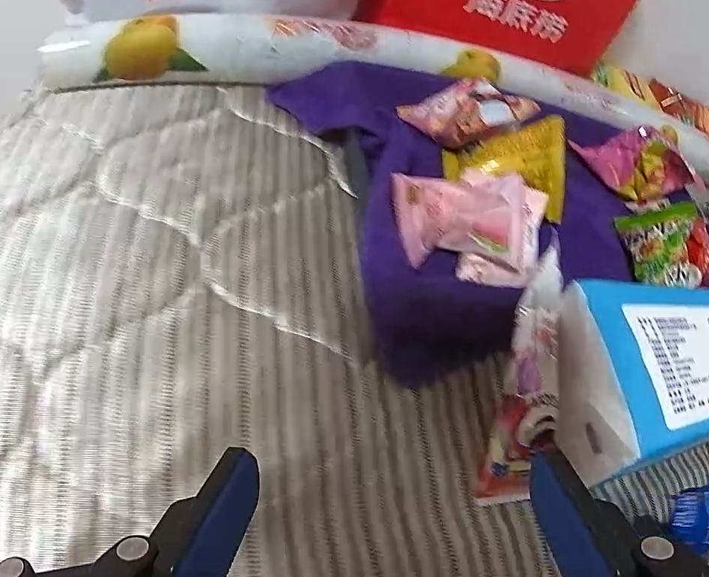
the point at <241, 390> distance to camera: 189 millimeters.
est. distance the point at <330, 525> to the point at <431, 27>: 379 millimeters.
camera proximity the point at <431, 27> vs the point at <314, 144>: The point at <314, 144>.
farther of the point at <283, 344> and the point at <330, 525>: The point at <283, 344>.
the point at <283, 344> → the point at <241, 390> length: 30 millimeters.
measured depth of the point at <306, 359>: 205 millimeters.
the point at <270, 28> distance from viewpoint: 282 millimeters.
the point at <314, 144> to the point at <270, 28> dist: 93 millimeters.
